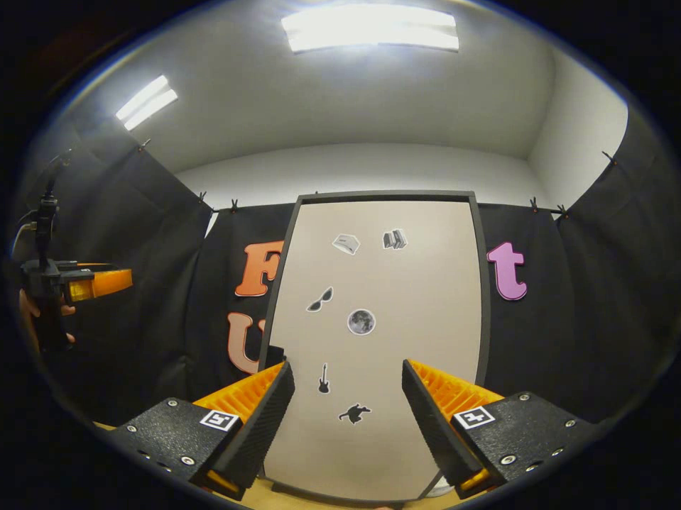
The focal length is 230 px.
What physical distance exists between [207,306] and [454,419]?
36.90 inches

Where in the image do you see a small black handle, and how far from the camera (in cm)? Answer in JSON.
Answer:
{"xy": [274, 353], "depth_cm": 37.1}

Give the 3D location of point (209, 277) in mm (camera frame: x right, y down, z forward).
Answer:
(-546, 104, 834)

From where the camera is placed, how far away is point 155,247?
32.73 inches

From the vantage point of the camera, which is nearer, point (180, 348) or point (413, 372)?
point (413, 372)

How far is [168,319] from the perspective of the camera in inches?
28.31

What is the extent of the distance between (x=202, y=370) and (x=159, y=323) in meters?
0.301

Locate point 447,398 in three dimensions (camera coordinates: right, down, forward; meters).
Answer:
(0.054, 0.082, 0.084)

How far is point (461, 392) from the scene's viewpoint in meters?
0.082

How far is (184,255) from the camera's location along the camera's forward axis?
86.8 cm

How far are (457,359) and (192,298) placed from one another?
0.953 m

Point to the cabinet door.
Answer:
(379, 319)

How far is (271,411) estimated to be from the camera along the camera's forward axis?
3.48 inches

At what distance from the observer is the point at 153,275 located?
30.34 inches

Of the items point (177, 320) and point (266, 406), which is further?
point (177, 320)

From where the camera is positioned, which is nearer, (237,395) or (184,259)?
(237,395)

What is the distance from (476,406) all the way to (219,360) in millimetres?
905

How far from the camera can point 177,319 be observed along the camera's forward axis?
726 millimetres

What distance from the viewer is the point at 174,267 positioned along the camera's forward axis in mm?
826
